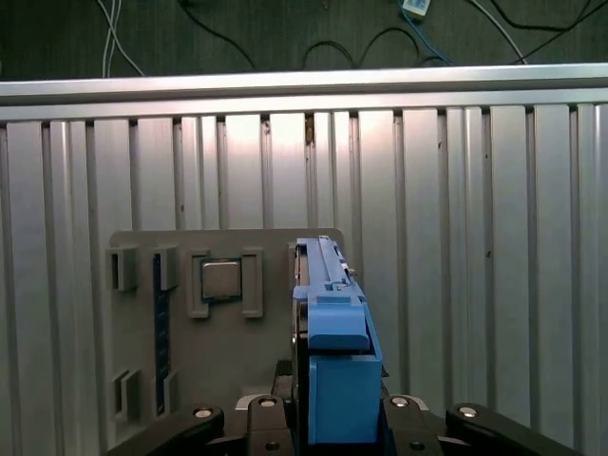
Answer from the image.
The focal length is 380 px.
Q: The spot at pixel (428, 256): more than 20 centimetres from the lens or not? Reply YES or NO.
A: YES.
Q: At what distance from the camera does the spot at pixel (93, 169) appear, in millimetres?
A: ~344 millimetres.
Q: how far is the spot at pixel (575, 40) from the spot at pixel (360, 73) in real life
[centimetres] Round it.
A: ~125 centimetres.
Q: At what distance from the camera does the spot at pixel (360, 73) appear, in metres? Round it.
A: ~0.34 metres.
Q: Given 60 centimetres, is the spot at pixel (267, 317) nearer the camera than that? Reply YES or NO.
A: YES.
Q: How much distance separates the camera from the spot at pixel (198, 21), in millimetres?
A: ~1167 millimetres.
